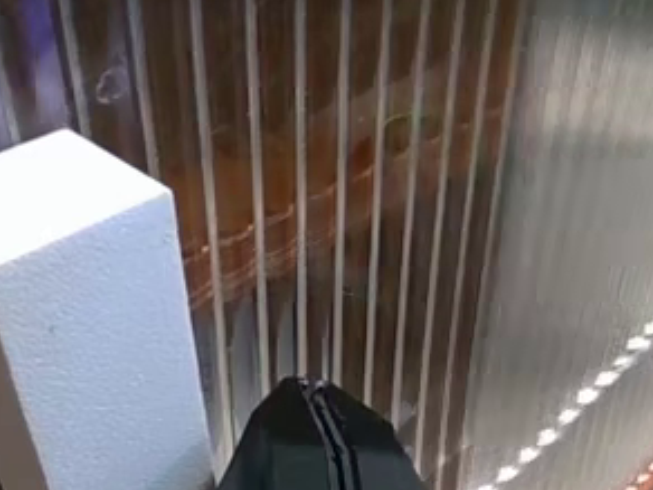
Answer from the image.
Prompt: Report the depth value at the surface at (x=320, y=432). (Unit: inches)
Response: 3.6

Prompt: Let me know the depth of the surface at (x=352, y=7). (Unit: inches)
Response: 4.4

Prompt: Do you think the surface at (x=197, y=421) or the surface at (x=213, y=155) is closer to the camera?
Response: surface at (x=197, y=421)

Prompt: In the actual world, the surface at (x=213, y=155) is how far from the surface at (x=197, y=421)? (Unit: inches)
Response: 1.4

